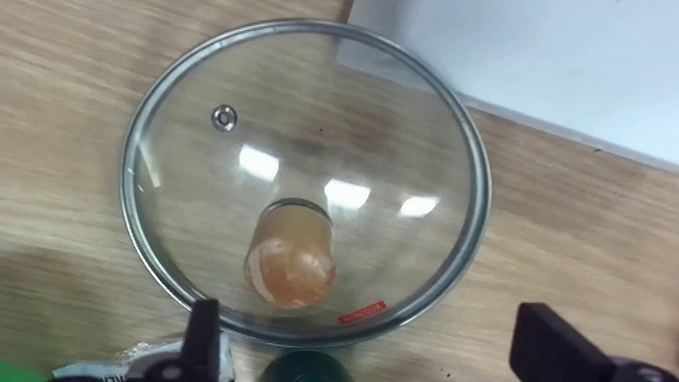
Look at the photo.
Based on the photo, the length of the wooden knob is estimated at 2 inches.
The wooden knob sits 9 inches from the camera.
